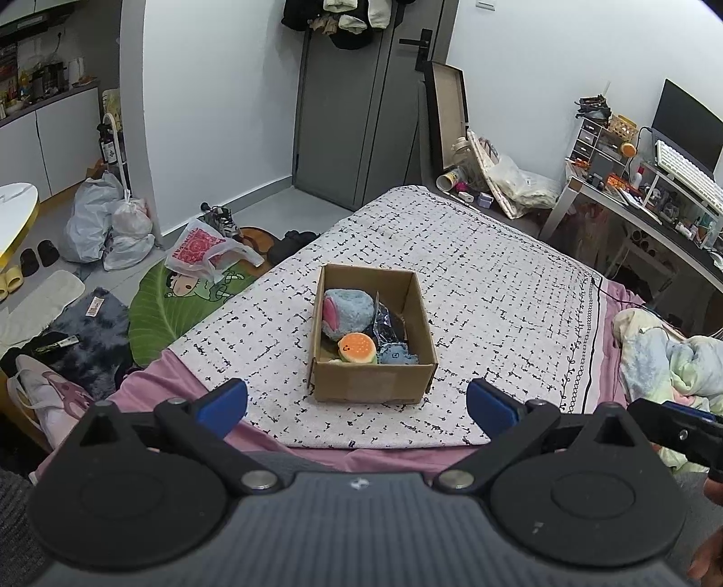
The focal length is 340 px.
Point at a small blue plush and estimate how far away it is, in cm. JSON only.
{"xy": [396, 355], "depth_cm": 46.8}
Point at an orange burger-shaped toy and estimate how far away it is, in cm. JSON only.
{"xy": [357, 348], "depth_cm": 45.8}
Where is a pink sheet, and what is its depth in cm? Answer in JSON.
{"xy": [149, 383], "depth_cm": 41.4}
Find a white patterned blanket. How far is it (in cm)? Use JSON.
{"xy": [473, 279], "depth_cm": 69.8}
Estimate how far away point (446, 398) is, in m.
0.47
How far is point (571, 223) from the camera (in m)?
1.06
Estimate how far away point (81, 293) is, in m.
1.04
